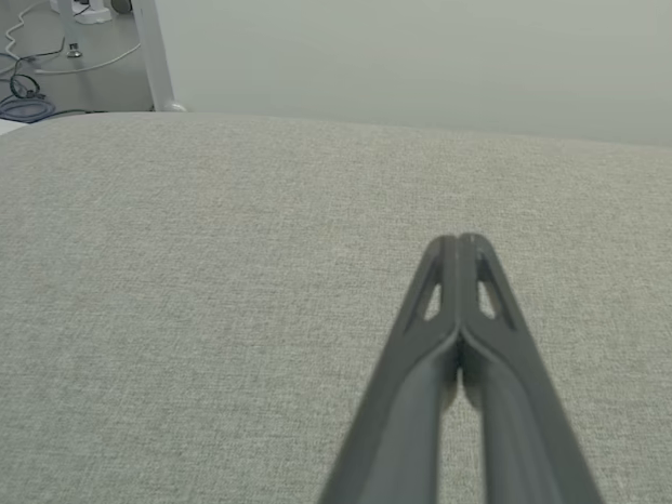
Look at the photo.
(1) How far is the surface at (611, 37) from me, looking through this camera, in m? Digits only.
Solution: 0.561
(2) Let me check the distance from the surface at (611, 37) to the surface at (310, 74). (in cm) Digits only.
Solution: 37.5
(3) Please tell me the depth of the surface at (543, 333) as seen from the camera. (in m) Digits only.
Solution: 0.250
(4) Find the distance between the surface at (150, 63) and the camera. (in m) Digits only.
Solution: 0.714
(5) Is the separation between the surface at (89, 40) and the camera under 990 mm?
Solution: no
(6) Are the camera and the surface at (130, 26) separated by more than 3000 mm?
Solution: no
